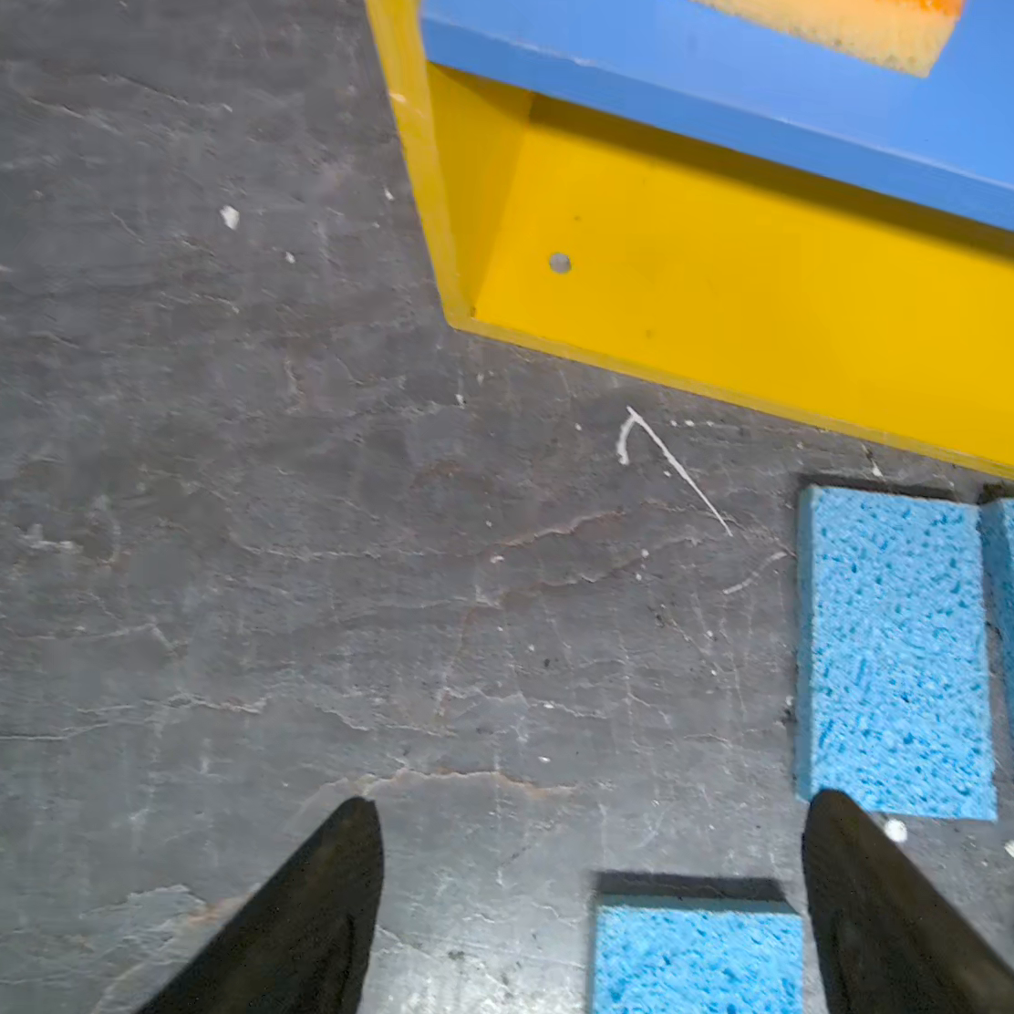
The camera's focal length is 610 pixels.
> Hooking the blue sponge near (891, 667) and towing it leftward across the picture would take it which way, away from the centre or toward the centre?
toward the centre
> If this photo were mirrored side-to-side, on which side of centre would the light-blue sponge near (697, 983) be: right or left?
left
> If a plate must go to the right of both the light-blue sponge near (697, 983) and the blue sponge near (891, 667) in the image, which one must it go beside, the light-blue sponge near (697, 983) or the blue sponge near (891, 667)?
the blue sponge
